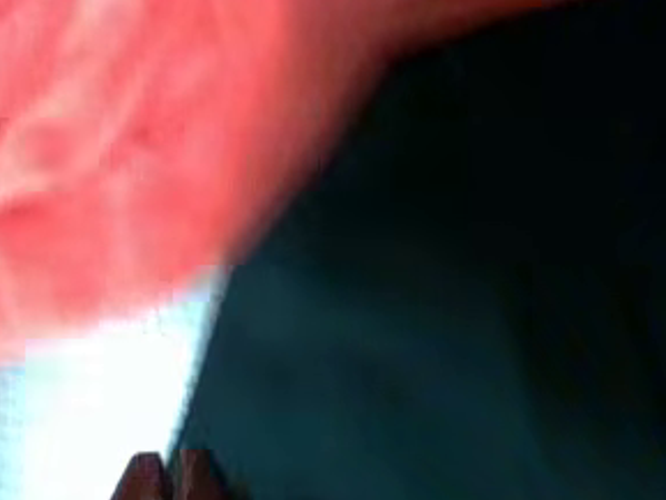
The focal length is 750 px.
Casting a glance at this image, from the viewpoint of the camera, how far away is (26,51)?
132 millimetres

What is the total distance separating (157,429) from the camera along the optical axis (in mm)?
146

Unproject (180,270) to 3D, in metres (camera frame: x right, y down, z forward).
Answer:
(-0.029, 0.004, 0.140)

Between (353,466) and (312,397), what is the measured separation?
15 mm

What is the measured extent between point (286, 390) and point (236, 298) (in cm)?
2.0

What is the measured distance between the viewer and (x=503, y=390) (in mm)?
140

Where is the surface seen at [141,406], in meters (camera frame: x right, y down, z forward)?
(-0.038, 0.031, 0.146)

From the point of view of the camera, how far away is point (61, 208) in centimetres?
13.9

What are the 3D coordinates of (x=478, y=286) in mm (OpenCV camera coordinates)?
(24, 6, 138)

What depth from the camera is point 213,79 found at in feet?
0.433

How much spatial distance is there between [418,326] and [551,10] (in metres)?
0.057

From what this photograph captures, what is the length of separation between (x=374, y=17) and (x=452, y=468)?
8.1cm

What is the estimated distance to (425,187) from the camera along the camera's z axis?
0.137 m

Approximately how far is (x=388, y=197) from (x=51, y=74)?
66 mm

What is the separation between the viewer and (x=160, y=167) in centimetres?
13.6

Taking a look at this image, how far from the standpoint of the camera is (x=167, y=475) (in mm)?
84

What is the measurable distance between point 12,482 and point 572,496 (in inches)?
4.28

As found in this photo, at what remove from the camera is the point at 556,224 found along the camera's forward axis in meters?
0.137
